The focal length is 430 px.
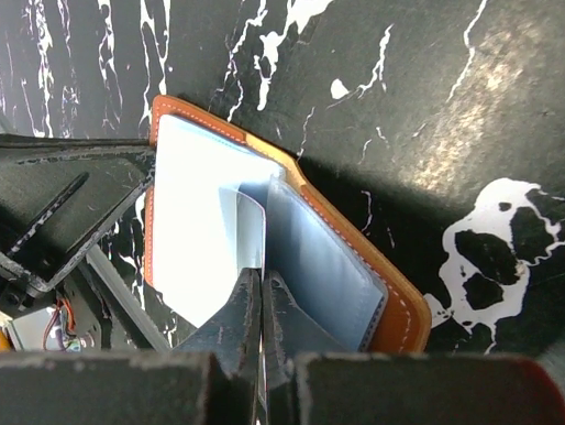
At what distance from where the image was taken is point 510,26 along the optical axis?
95mm

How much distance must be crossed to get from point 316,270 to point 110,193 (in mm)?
112

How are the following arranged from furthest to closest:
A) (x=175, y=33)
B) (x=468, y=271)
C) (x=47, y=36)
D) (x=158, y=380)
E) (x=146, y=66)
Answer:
1. (x=47, y=36)
2. (x=146, y=66)
3. (x=175, y=33)
4. (x=468, y=271)
5. (x=158, y=380)

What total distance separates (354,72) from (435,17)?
0.086 feet

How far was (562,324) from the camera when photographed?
10.2cm

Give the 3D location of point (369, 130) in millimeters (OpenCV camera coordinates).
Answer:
(25, -24, 126)

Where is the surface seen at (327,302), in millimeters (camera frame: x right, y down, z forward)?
(14, 28, 132)

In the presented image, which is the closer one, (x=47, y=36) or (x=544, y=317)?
(x=544, y=317)

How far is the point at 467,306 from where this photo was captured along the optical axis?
0.386 ft

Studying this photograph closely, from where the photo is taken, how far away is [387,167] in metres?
0.125

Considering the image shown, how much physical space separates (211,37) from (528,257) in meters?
0.130

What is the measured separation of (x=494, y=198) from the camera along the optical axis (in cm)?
10.6

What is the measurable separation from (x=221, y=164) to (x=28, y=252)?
101 millimetres

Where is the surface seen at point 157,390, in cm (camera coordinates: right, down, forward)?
(-1.0, 1.4, 3.2)

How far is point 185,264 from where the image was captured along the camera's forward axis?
7.83 inches

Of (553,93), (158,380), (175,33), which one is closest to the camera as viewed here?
(158,380)

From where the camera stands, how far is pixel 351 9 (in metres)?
0.120

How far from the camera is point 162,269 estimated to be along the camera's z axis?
213 mm

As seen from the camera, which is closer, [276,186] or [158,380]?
[158,380]

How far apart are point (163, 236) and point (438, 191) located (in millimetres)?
134

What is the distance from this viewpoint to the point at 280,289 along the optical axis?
0.395ft

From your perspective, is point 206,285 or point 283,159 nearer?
point 283,159

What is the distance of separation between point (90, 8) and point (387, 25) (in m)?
0.182
